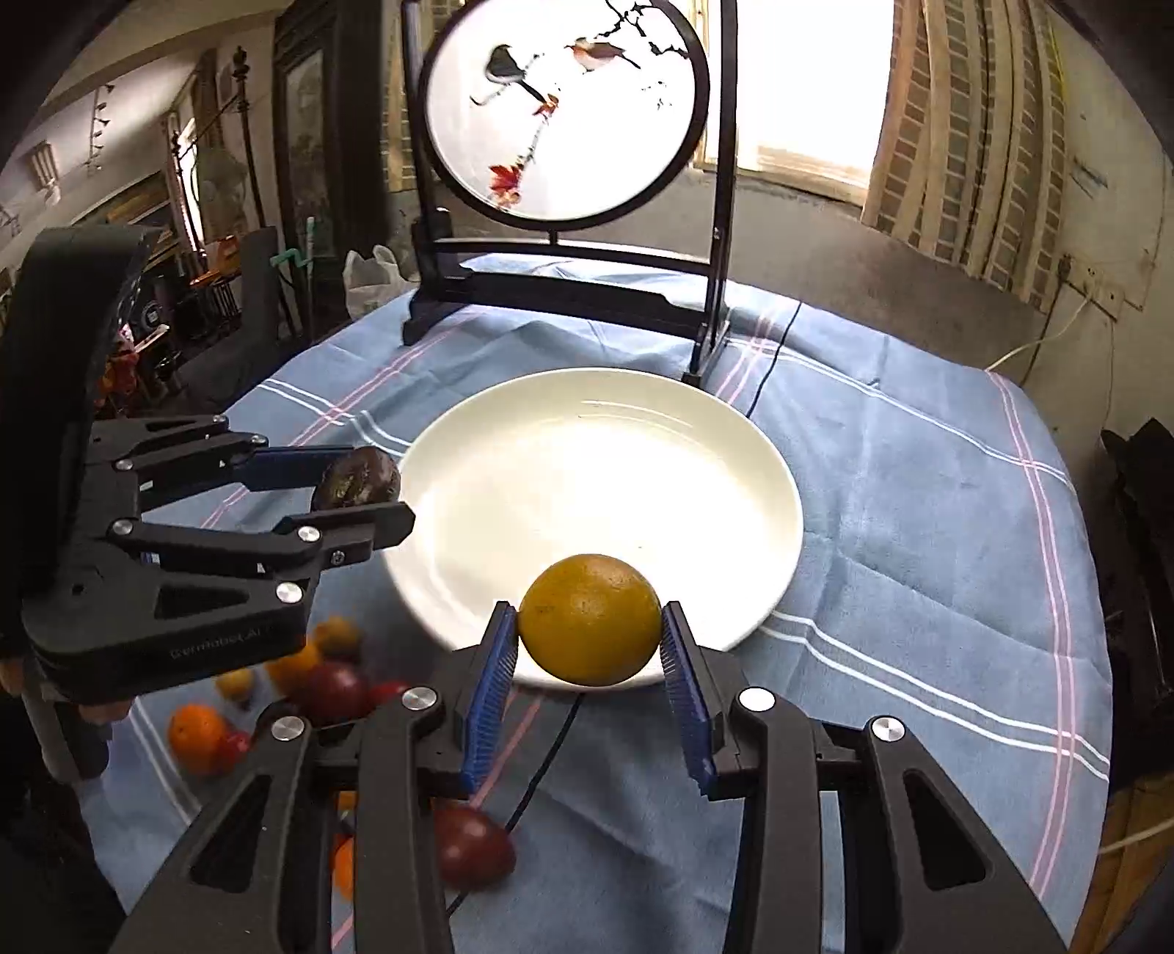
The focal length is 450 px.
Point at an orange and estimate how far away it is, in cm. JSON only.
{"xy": [588, 617], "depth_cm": 11.3}
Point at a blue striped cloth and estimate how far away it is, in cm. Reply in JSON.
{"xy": [939, 604], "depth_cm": 23.1}
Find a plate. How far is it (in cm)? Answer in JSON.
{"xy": [642, 468], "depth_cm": 31.5}
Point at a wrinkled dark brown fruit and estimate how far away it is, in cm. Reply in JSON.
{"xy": [360, 478], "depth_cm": 15.5}
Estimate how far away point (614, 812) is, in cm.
16.4
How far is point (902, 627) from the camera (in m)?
0.224
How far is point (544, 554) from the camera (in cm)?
26.8
